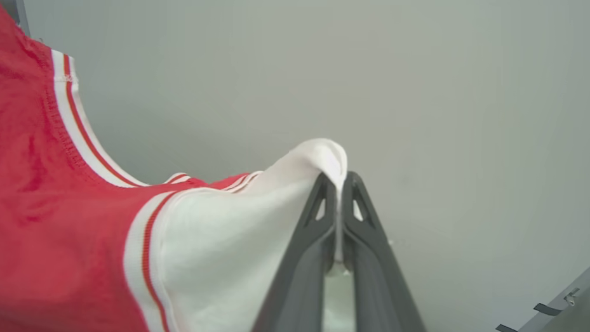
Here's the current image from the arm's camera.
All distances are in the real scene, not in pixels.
Q: how far away is the point at 557,162 from the point at 291,127
A: around 41.2 centimeters
Q: Which is the more distant of the point at 291,127 and the point at 560,168?
A: the point at 291,127
Q: what depth is the point at 346,70 at
A: around 46.0 centimeters
Q: Would you say the point at 173,166 is behind the point at 557,162, depth-wise, from the camera's view?
A: yes
Q: Tell me the distance between the camera and the point at 346,115.
A: around 50.0 centimeters
Q: 52 centimeters — is the point at 417,53 closer than that to the camera?
A: yes
Q: What is the Euclidean distance between the point at 173,166 and the point at 560,168?
A: around 73.7 centimeters
